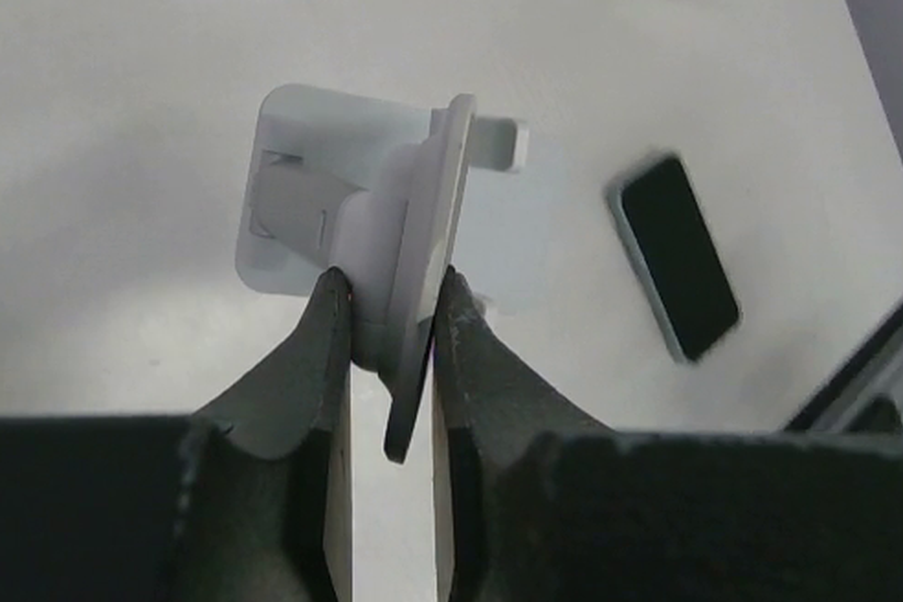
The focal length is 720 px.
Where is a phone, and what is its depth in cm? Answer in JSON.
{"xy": [661, 222], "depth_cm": 51.8}
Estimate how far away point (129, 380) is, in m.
0.353
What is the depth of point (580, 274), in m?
0.491
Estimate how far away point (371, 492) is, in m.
0.408
